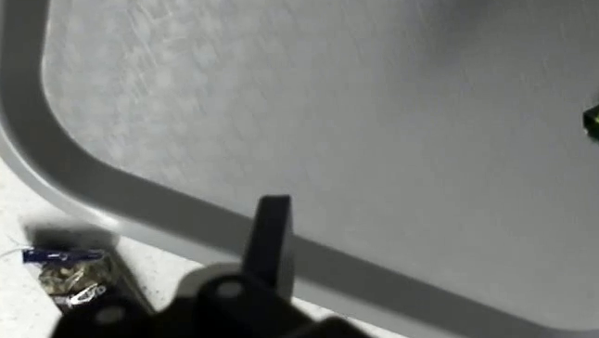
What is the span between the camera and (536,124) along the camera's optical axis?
0.788ft

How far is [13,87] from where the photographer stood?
0.261 meters

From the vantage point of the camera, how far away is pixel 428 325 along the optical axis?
28.9 centimetres

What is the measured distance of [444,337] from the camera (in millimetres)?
290

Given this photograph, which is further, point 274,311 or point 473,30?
point 473,30

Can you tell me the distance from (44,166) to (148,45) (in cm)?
6.9

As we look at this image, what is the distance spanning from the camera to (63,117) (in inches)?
10.90

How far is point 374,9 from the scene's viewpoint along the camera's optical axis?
0.226 meters

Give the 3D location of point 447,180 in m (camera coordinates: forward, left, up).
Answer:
(0.261, -0.058, -0.004)

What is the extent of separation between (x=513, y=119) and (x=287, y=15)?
89 millimetres

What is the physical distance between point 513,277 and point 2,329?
262 mm

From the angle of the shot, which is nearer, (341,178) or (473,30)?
(473,30)

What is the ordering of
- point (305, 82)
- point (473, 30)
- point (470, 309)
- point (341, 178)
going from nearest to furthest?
point (473, 30) → point (305, 82) → point (341, 178) → point (470, 309)

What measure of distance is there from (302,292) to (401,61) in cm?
10.9

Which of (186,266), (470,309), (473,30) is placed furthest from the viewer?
(186,266)

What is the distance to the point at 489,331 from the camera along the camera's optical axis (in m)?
0.292

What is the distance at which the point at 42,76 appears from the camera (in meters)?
0.267

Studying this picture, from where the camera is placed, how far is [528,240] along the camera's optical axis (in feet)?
0.888

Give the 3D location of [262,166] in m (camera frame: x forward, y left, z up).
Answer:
(0.273, 0.014, 0.001)

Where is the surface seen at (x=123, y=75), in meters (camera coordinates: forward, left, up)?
(0.261, 0.066, 0.035)

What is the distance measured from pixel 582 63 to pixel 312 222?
12.4 cm

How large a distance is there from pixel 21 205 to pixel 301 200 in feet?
0.424

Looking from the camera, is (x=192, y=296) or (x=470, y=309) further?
(x=470, y=309)
